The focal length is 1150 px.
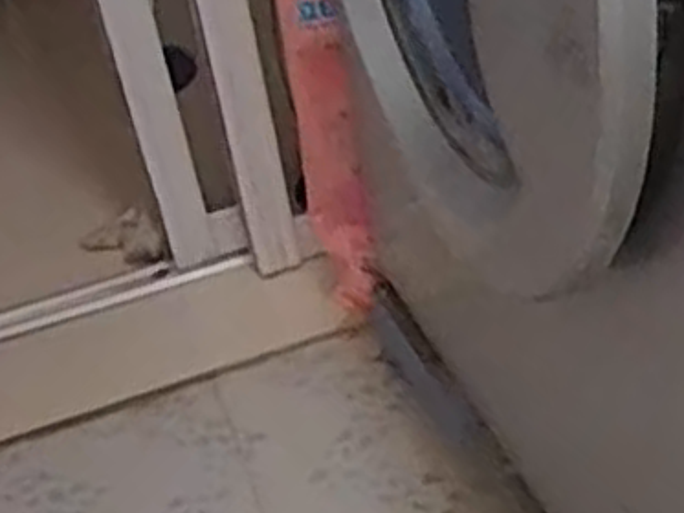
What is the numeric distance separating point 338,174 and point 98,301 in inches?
12.56

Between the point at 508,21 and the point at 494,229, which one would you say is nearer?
the point at 508,21

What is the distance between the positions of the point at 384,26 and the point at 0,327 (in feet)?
2.110

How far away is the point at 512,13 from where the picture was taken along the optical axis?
47.2 centimetres

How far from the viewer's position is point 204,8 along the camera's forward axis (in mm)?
1130

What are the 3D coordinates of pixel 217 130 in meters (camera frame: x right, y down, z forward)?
(-0.129, -0.131, 1.212)

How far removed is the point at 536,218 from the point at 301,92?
1.900 ft

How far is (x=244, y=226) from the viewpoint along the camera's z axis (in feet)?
4.225

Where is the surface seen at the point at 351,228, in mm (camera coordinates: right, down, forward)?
(9, -28, 1133)

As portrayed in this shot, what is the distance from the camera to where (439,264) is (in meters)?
1.131

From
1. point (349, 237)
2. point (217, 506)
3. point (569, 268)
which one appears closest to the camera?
point (569, 268)

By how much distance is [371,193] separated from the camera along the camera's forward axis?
110.8cm

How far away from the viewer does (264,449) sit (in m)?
1.042

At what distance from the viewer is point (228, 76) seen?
117.5 cm

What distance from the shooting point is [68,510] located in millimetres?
1023

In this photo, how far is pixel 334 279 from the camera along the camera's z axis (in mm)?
1164

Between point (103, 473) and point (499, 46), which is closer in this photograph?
point (499, 46)

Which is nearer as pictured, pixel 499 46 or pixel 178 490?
pixel 499 46

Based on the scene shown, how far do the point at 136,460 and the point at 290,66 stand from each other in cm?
38.5

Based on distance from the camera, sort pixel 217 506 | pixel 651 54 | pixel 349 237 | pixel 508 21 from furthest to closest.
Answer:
1. pixel 349 237
2. pixel 217 506
3. pixel 508 21
4. pixel 651 54

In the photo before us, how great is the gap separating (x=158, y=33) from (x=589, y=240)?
74.6 cm

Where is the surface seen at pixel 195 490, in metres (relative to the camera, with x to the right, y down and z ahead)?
(-0.127, 0.203, 1.011)

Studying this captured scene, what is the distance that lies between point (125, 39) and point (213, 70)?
0.296ft
